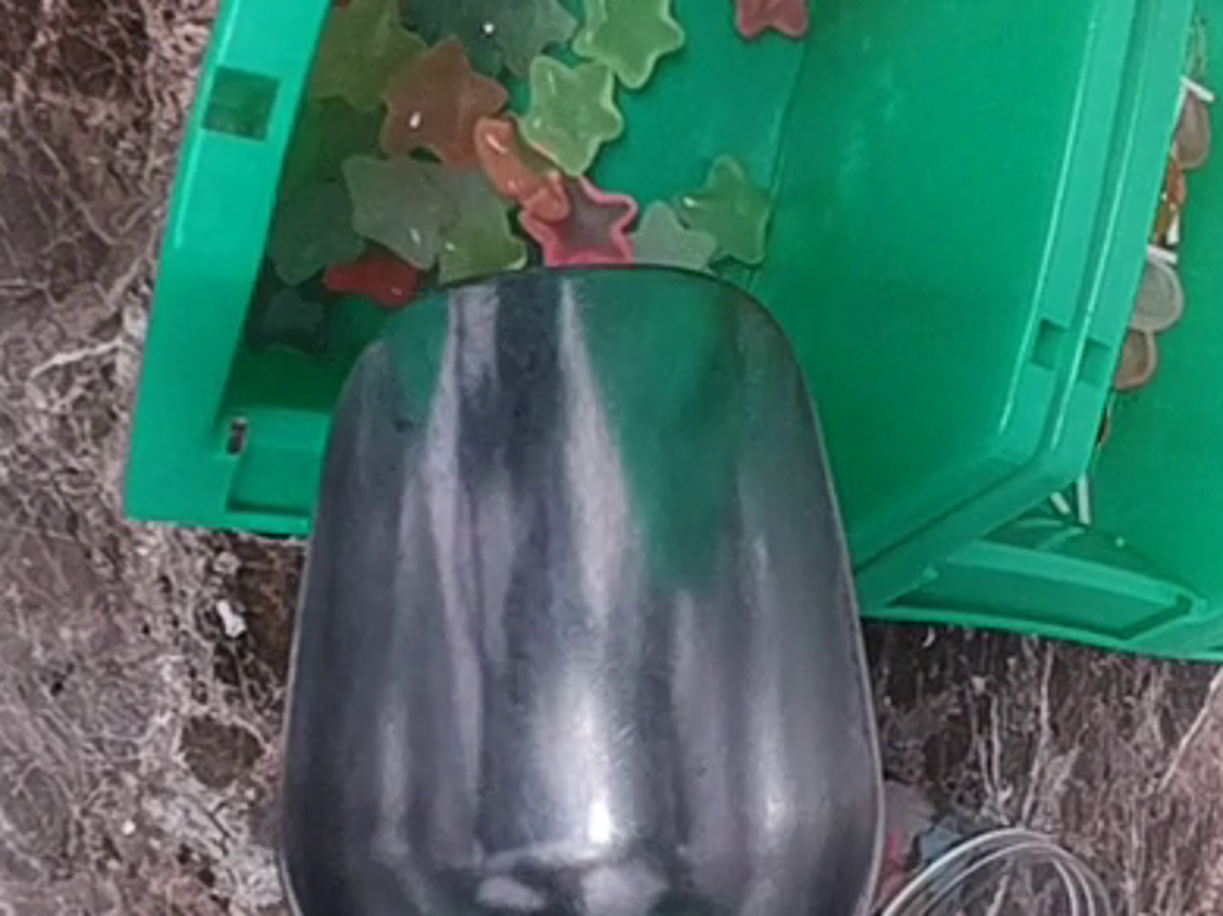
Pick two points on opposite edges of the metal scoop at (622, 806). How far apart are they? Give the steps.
True span ≈ 5.4 cm
Edges: (283, 806), (879, 806)
Span in the image = 879 - 283 = 596 px
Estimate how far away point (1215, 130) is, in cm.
22.4
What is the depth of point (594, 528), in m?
0.094
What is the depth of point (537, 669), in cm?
9.0
